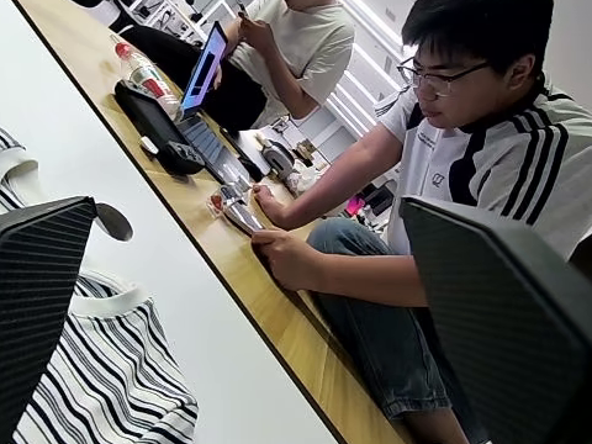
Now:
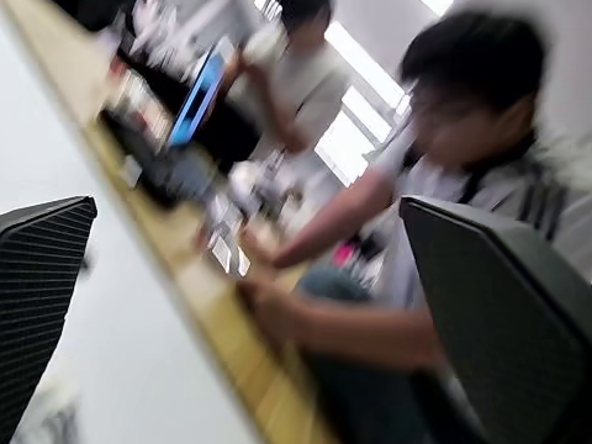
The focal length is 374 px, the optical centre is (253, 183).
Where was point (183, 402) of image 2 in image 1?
[213, 335]
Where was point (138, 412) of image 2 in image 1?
[178, 341]
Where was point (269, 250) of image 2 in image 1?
[282, 205]
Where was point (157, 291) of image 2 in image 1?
[183, 248]
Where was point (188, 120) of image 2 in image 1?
[195, 89]
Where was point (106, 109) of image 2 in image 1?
[119, 85]
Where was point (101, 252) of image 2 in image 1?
[133, 216]
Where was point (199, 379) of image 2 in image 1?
[225, 317]
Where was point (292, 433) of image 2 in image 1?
[308, 362]
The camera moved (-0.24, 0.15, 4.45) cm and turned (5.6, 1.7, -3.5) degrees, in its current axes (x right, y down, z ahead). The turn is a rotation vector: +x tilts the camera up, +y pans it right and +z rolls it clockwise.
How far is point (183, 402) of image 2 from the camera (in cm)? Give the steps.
In image 1: (213, 335)
Lens distortion: small
With the camera's turn undone = (213, 335) rotated by (-5.6, -1.7, 3.5) degrees = (189, 377)
Disparity in y = 377 - 402 = -25 px
Pixels from centre = 377 - 183 = 194 px
Depth = (focal length * move down - pixels from centre * move ahead) / disparity = (374 * 0.15 - 194 * 4.45) / (-25) = (56.1 - 863.3) / (-25) = -807.2 / (-25) = 32.3 cm
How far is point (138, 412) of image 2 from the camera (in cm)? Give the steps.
In image 1: (178, 341)
Lens distortion: small
With the camera's turn undone = (178, 341) rotated by (-5.6, -1.7, 3.5) degrees = (151, 382)
Disparity in y = 382 - 412 = -30 px
Pixels from centre = 382 - 183 = 199 px
Depth = (focal length * move down - pixels from centre * move ahead) / disparity = (374 * 0.15 - 199 * 4.45) / (-30) = (56.1 - 885.55) / (-30) = -829.45 / (-30) = 27.6 cm
